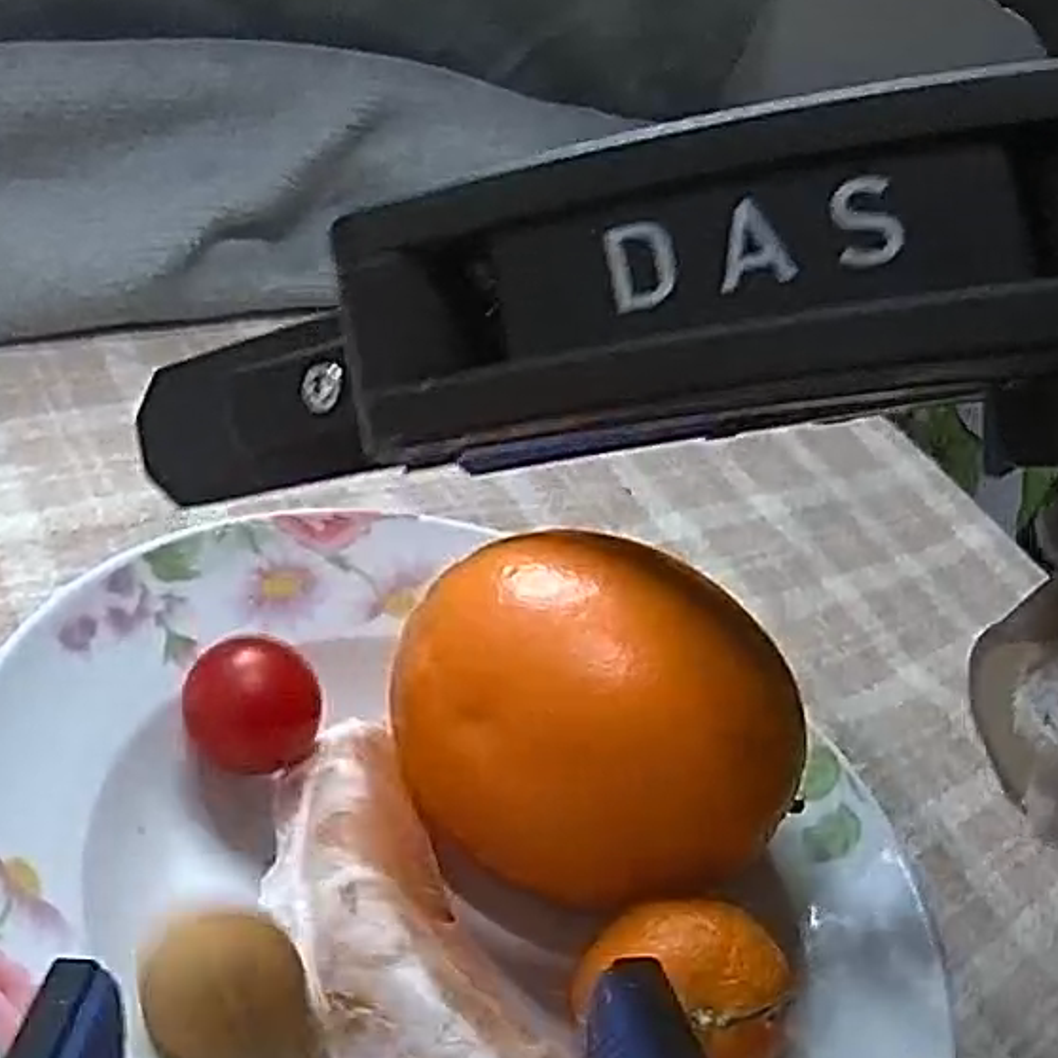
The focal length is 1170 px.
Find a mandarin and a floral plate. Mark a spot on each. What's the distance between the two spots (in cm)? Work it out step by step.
Mandarin: pixel (594, 721), depth ≈ 18.2 cm
Floral plate: pixel (78, 816), depth ≈ 18.6 cm
Offset in the image plane ≈ 8.4 cm
Depth offset = 18.6 - 18.2 = 0.4 cm
Distance = √(offset in the image plane² + depth offset²) = √(8.4² + 0.4²) = 8.4 cm
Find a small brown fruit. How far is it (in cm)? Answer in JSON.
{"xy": [226, 1003], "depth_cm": 15.9}
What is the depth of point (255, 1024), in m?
0.160
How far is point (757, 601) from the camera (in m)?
0.324
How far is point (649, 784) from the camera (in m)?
0.182
